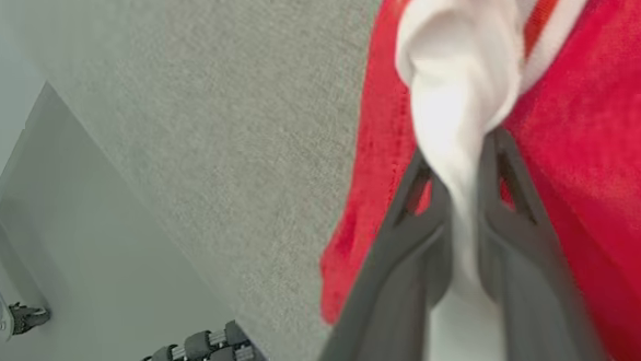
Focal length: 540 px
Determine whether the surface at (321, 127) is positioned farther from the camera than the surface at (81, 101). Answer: No.
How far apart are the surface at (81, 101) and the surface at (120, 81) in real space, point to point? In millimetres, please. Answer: ~46 mm.
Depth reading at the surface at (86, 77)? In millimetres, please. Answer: ~338 mm.
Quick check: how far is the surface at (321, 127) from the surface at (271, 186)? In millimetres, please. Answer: ~35 mm.
